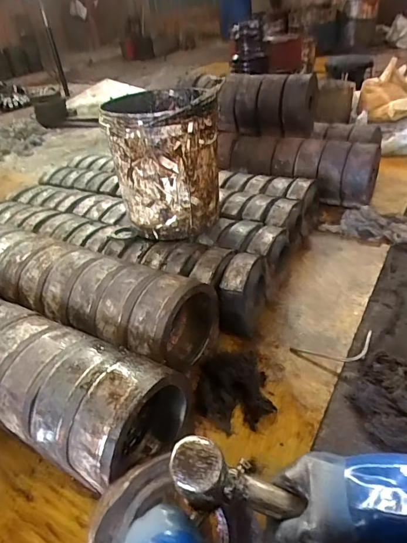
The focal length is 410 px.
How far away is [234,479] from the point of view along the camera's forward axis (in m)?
0.376

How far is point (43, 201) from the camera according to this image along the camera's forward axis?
145.1 centimetres

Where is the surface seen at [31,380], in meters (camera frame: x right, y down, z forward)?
(-0.304, 0.193, 0.715)

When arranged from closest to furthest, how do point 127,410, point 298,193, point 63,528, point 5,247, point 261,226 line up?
point 127,410 → point 63,528 → point 5,247 → point 261,226 → point 298,193

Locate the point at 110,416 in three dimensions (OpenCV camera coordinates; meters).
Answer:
(-0.146, 0.227, 0.637)

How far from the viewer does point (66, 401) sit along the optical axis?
672mm

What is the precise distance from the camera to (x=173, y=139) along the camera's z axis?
96.9cm

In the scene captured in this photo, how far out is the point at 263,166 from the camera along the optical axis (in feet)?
5.779

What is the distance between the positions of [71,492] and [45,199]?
1017 mm

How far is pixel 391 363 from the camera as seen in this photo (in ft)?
2.980

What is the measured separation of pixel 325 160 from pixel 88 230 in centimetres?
92.9

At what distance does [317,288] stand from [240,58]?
2.011m

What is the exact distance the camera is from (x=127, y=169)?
41.10 inches

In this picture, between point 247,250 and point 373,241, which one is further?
point 373,241

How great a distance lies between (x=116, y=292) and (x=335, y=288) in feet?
2.150

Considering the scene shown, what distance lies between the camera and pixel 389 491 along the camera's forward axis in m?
0.319

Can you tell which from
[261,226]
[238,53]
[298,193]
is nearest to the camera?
[261,226]

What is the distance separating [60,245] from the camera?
1086 mm

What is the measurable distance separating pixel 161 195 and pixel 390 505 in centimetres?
87.4

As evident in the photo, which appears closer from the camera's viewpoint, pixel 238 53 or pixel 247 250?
pixel 247 250

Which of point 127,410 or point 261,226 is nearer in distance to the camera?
point 127,410

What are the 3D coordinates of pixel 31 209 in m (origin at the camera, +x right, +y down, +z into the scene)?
(-0.596, -0.217, 1.407)

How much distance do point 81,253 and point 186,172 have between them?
335 mm
